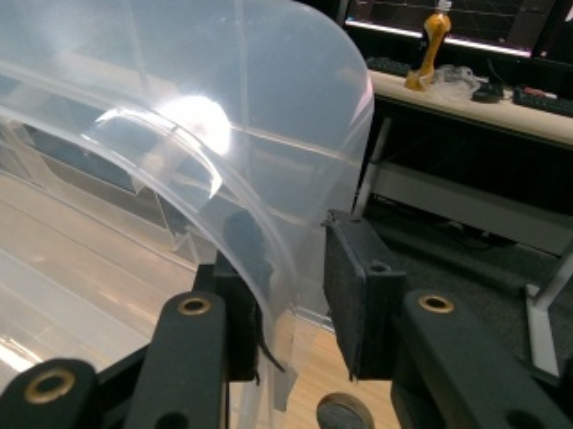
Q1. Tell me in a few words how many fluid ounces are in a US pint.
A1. 16 fluid ounces

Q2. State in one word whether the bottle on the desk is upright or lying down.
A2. Upright

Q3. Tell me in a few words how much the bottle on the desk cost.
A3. Can't tell from the photo.

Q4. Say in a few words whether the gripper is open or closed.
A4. It's open.

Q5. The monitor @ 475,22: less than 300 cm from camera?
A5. Yes.

